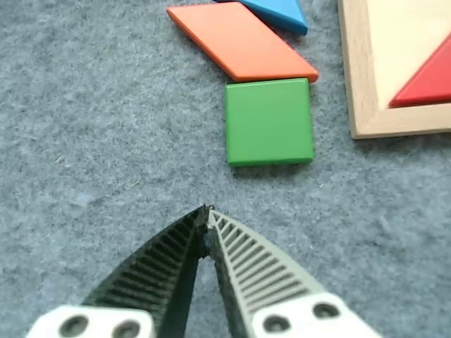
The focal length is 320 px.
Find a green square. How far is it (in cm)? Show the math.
Pixel: (268, 119)
Endpoints: (226, 126), (310, 119)
Span in pixels = √((310 - 226)² + (126 - 119)²) = 84 px
Actual span ≈ 3.4 cm
Distance from the camera = focal length · actual span / span in pixels = 320 · 3.4 / 84 = 13.0 cm
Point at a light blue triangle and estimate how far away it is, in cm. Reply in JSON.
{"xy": [284, 14], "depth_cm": 13.5}
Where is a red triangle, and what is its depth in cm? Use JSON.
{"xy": [428, 87], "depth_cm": 12.3}
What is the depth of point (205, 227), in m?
0.118
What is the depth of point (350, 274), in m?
0.127
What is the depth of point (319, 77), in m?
0.139
